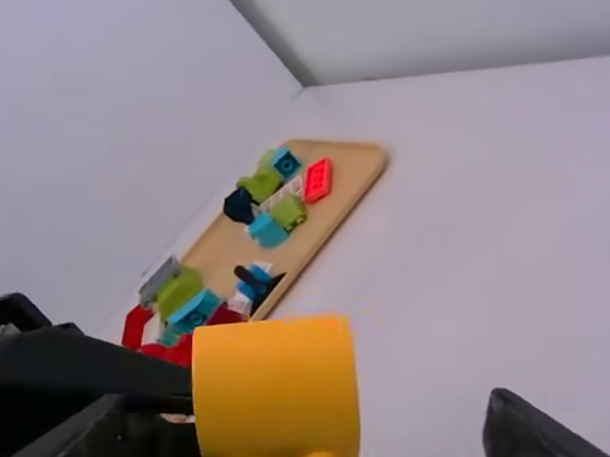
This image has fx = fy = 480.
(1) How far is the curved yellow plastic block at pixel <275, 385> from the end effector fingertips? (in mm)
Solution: The curved yellow plastic block at pixel <275, 385> is located 10 millimetres from the end effector's fingertips.
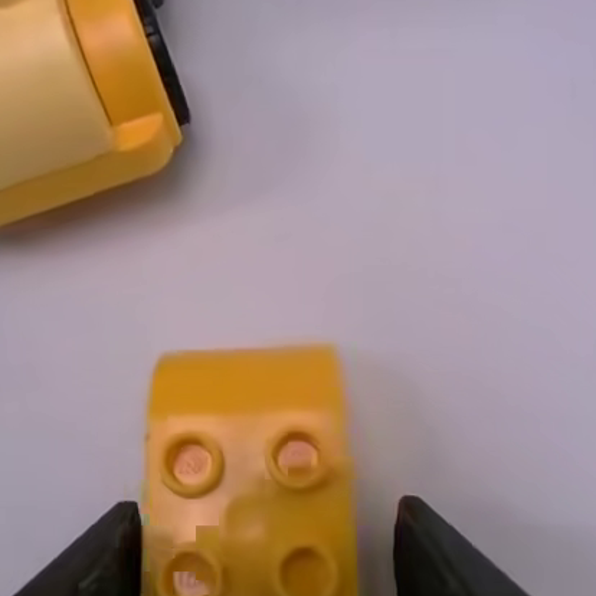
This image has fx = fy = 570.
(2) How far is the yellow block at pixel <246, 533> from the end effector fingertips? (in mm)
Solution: The yellow block at pixel <246, 533> is located 16 millimetres from the end effector's fingertips.
